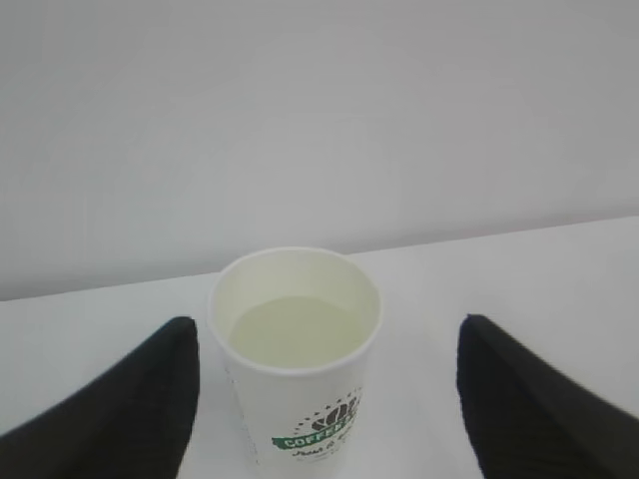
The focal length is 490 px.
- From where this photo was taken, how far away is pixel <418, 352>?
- 360 mm
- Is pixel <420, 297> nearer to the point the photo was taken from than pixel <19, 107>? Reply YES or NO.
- NO
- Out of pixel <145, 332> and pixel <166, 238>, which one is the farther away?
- pixel <166, 238>
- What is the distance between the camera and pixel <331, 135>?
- 416 mm
